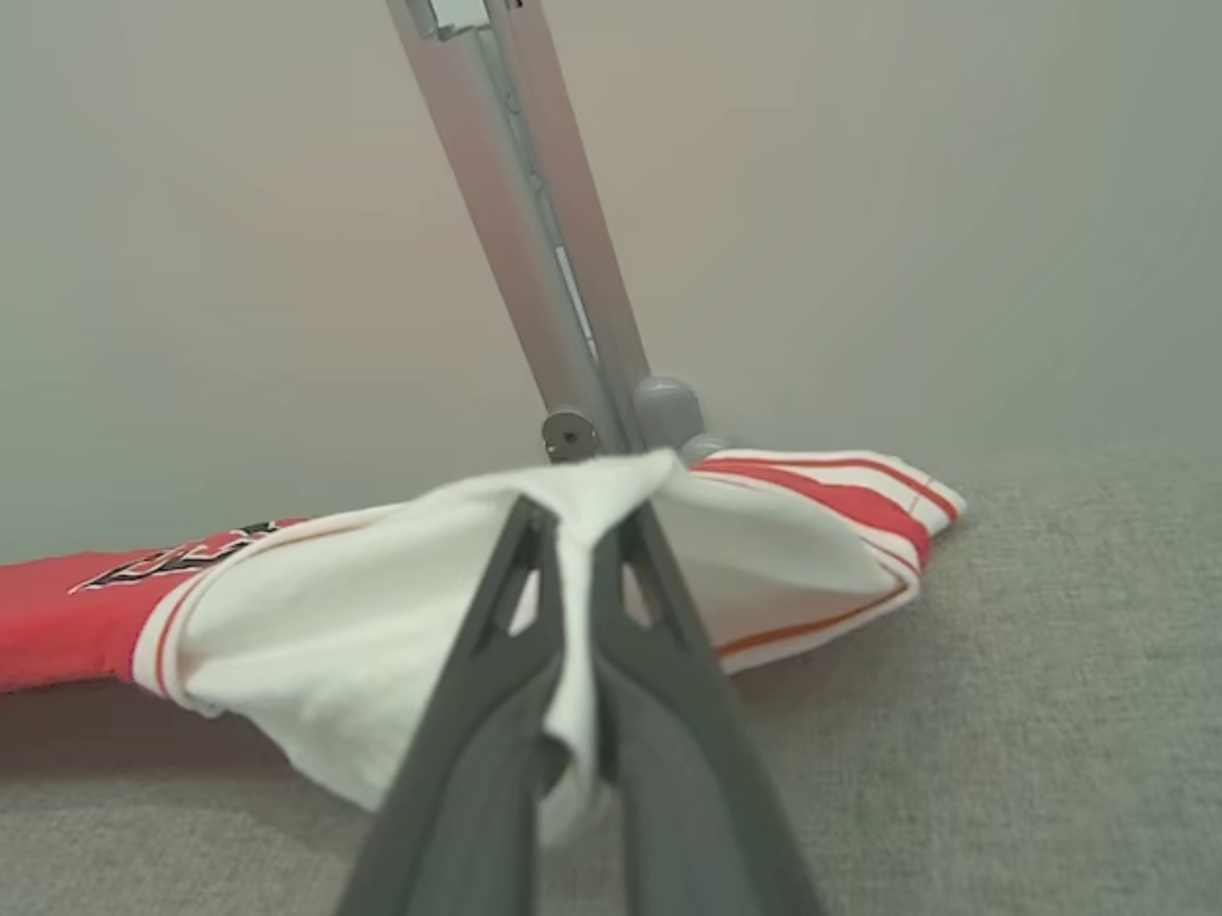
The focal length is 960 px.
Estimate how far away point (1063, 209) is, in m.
0.469
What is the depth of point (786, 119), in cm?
47.7
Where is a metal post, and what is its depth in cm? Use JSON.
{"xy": [492, 121], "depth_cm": 50.9}
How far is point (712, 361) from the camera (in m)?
0.563
